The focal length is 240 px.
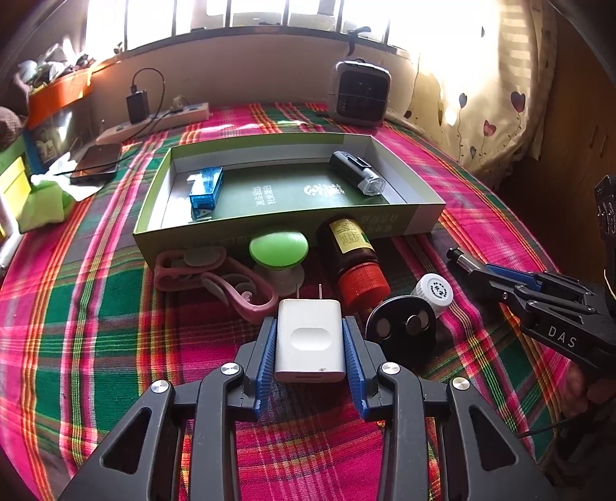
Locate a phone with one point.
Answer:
[96,162]

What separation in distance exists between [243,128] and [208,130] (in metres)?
0.060

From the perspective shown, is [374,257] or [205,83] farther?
[205,83]

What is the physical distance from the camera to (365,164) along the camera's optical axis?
0.229 meters

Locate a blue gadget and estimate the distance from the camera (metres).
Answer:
(206, 189), 0.182 metres

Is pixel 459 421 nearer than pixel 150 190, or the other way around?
pixel 459 421

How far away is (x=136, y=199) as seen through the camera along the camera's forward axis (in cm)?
19.7

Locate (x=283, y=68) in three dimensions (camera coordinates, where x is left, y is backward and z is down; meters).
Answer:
(0.058, -0.439, -0.478)

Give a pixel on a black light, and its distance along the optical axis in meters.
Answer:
[355, 172], 0.222 meters

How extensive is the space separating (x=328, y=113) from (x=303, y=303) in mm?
426

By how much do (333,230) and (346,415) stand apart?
0.107m

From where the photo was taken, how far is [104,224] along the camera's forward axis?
170 mm

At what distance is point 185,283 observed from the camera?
13.3 cm

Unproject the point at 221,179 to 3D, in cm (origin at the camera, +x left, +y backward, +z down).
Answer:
(8.3, -21.1, -8.0)

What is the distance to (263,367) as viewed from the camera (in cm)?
8.1

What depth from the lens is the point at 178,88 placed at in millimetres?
403

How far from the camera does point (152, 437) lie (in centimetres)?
4.1

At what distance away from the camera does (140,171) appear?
0.229m

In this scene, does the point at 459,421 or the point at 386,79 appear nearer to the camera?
the point at 459,421

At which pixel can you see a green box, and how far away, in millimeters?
(269, 231), 138 millimeters
